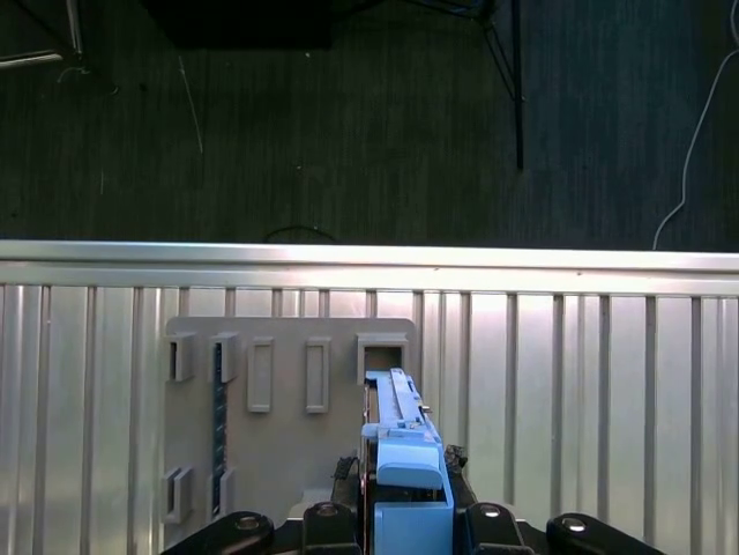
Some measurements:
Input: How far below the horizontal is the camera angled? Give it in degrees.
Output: 88 deg
